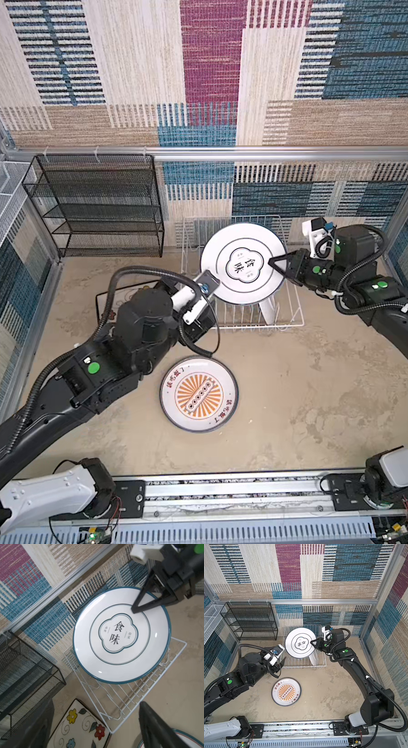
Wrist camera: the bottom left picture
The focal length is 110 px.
Does the square flowered plate at (79, 724) lie closer than 27 cm to the tips of the claw? (Y/N)
N
